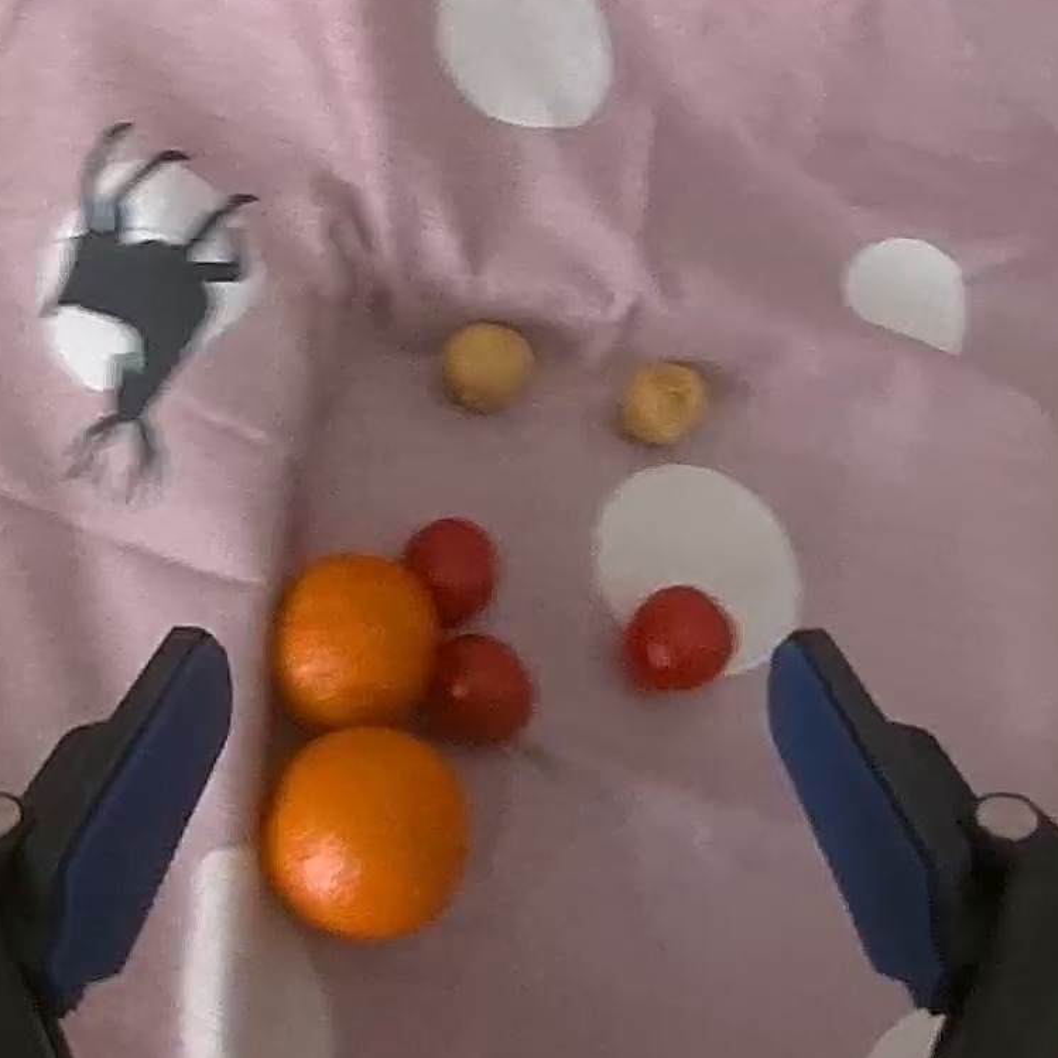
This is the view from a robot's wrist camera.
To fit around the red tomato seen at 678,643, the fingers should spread 2.9 centimeters.
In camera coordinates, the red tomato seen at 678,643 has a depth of 21.6 centimeters.
